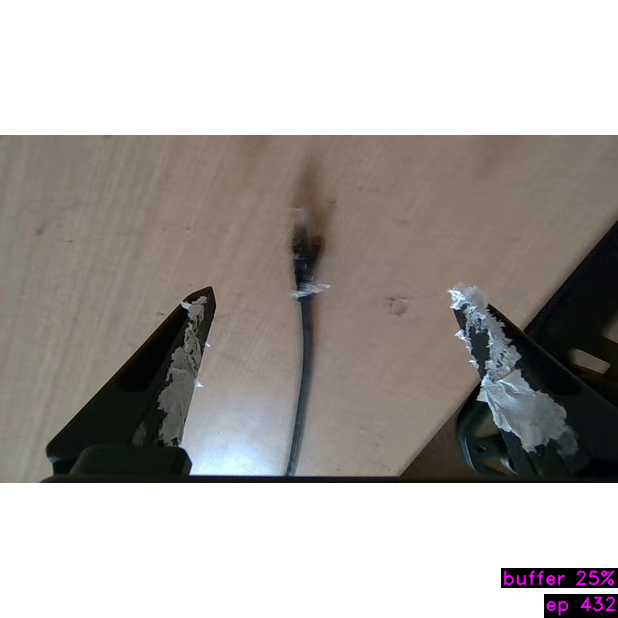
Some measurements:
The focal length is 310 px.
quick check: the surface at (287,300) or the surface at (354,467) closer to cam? the surface at (287,300)
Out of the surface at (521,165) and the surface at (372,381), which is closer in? the surface at (521,165)
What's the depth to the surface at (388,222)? 153 millimeters
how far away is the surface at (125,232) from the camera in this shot 159 millimeters
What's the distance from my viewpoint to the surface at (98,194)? 152 millimeters
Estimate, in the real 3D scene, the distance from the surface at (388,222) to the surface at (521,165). 66 millimeters
